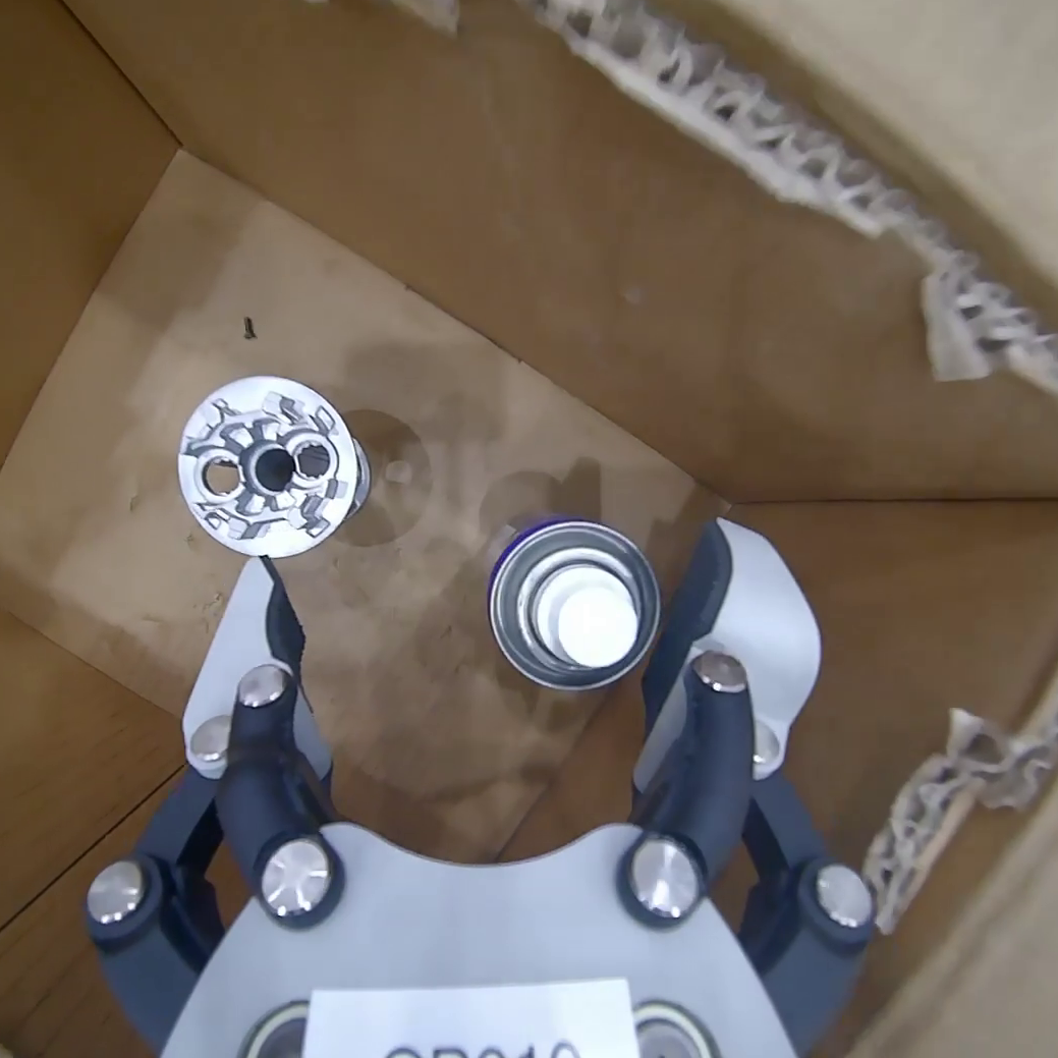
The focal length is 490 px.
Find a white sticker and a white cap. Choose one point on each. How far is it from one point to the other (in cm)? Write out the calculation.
White sticker: at (583, 1018), depth ≈ 4.8 cm
White cap: at (583, 615), depth ≈ 10.8 cm
Gap across the image ≈ 3.0 cm
Depth gap = 10.8 - 4.8 = 6.0 cm
Straight-line distance = sqrt(gap across the image^2 + depth gap^2) = sqrt(3.0^2 + 6.0^2) = 6.7 cm
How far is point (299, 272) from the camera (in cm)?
20.0
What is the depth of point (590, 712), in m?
0.220
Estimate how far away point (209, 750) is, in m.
0.074
